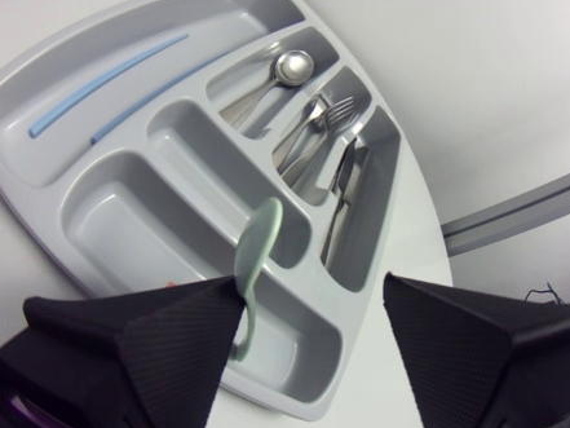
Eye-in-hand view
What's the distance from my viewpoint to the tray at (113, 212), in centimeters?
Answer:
15.1 centimeters
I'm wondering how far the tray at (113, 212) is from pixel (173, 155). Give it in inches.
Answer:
2.2 inches
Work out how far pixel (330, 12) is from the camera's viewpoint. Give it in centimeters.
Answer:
49.6 centimeters
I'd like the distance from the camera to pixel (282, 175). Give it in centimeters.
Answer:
25.3 centimeters
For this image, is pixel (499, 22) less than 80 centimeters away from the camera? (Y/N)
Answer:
Y
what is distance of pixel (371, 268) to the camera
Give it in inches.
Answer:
8.9 inches
